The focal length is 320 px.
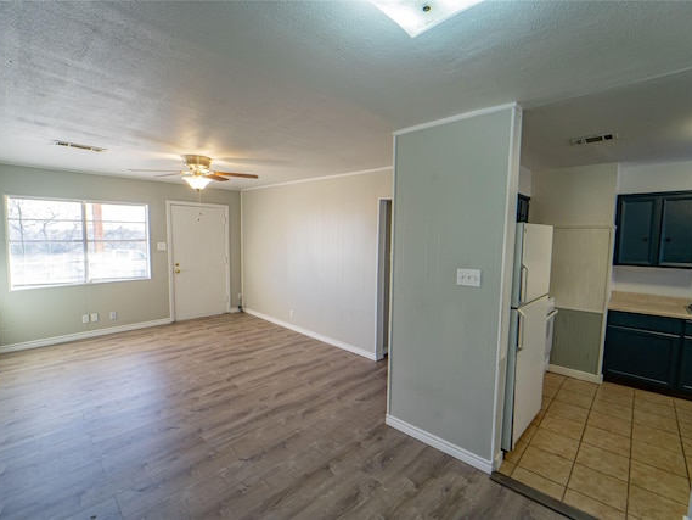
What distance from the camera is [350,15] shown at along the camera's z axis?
47.8 inches

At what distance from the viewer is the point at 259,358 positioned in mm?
4274

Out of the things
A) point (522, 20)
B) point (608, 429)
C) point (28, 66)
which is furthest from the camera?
point (608, 429)

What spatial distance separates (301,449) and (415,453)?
89 cm

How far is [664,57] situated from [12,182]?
6498mm

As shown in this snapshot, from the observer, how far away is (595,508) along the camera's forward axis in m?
1.94

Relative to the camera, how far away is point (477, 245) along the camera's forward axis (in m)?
2.22

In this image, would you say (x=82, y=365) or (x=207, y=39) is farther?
(x=82, y=365)

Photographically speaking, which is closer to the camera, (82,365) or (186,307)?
(82,365)

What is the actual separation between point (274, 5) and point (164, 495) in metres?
2.74

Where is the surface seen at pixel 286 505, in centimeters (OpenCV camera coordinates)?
(-37, 153, 200)

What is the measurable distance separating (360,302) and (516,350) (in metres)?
2.35

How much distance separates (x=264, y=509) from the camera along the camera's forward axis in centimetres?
197

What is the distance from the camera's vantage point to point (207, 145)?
10.3ft

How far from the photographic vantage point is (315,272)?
5.07m

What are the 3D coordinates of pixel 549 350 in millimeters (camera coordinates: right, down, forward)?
(2447, 1082, 3779)

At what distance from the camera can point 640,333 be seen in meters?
3.37

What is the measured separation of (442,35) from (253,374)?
3.68 m

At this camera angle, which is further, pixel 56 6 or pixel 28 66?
pixel 28 66

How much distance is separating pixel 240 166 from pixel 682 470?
16.7ft

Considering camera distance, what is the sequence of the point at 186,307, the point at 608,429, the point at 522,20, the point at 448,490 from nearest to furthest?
the point at 522,20 < the point at 448,490 < the point at 608,429 < the point at 186,307

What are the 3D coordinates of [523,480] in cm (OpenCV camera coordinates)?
(123, 152, 217)

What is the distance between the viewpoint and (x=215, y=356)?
4327mm
